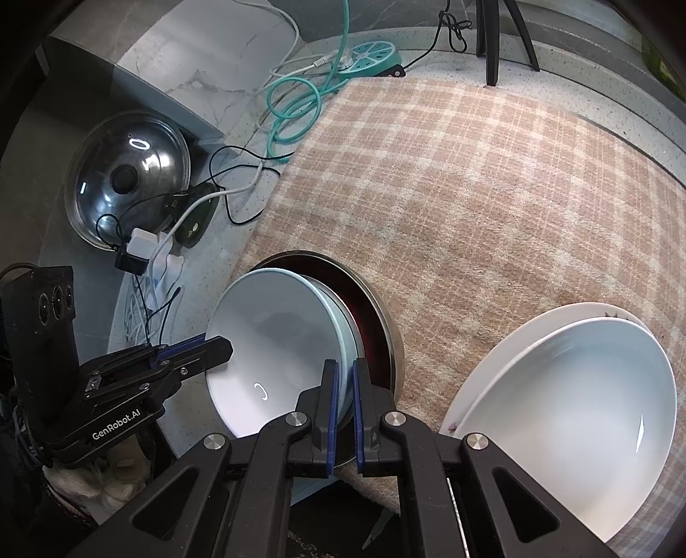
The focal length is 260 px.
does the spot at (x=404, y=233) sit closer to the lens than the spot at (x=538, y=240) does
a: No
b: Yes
a
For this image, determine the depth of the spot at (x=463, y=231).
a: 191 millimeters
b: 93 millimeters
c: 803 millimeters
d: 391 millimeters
a
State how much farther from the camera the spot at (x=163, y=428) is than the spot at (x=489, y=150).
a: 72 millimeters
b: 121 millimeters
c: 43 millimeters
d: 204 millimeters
d
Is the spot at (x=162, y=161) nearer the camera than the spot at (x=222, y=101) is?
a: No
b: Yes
a
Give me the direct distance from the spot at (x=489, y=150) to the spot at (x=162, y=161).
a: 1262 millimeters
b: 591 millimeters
b
